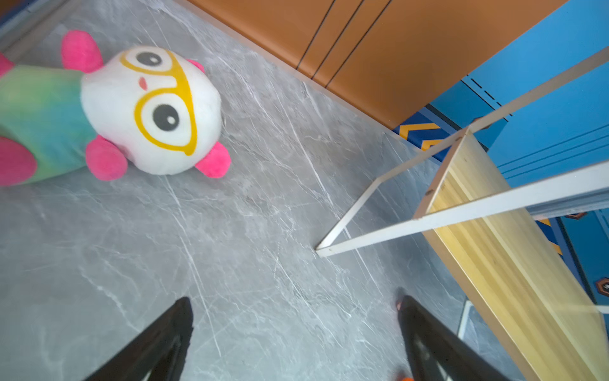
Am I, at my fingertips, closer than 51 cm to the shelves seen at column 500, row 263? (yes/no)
yes

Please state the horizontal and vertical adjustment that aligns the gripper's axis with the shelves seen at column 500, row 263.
right: 19.4 cm and down: 6.5 cm

